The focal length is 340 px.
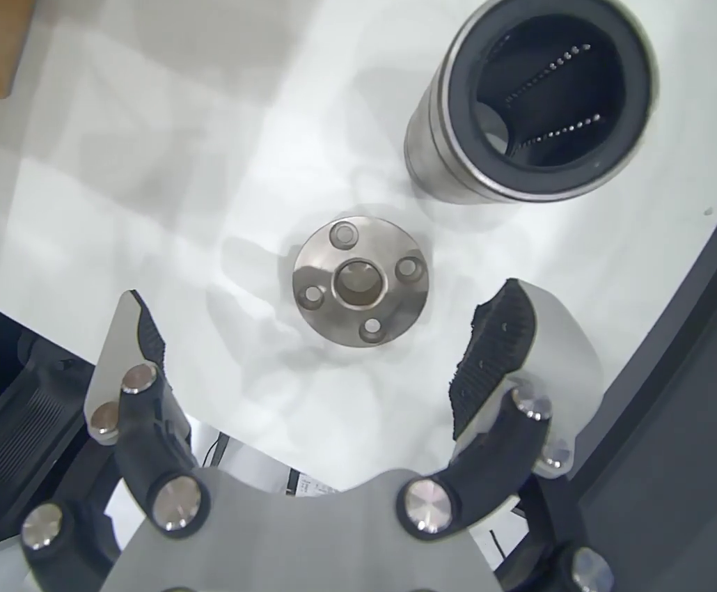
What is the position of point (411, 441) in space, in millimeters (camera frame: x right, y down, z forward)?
(28, 79, 185)

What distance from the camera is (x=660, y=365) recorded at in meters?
0.366

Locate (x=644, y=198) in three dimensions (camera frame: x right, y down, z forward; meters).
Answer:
(0.127, -0.043, 0.149)

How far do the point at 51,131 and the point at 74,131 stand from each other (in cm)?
1.5

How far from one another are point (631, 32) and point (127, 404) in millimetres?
148

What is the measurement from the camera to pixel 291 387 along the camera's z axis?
180 millimetres

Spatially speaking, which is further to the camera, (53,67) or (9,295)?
(9,295)

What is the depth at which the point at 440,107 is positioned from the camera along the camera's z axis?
8.1cm

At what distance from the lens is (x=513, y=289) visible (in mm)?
97

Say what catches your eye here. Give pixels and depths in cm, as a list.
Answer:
- round metal disc [359,283]: 15.5 cm
- short metal sleeve [530,95]: 11.4 cm

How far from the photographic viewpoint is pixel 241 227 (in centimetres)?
15.8

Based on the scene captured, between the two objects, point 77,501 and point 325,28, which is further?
point 325,28

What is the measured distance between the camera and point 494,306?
10.3 cm

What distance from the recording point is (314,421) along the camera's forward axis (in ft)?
0.606

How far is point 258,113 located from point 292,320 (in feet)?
0.331

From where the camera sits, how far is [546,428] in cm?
7.4

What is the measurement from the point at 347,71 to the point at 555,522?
0.167m

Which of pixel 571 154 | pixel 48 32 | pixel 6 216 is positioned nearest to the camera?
pixel 571 154
